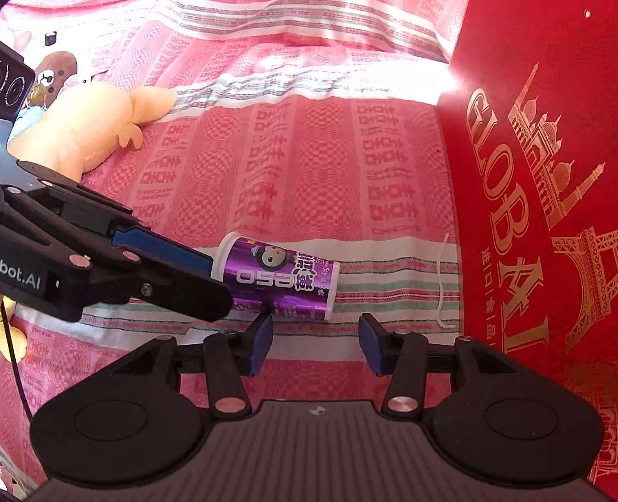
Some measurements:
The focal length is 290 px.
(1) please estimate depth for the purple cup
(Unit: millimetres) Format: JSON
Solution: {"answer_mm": 131}
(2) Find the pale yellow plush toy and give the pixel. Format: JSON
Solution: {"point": [85, 124]}
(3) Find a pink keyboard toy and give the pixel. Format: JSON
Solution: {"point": null}
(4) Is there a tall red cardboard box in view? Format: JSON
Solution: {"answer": true}
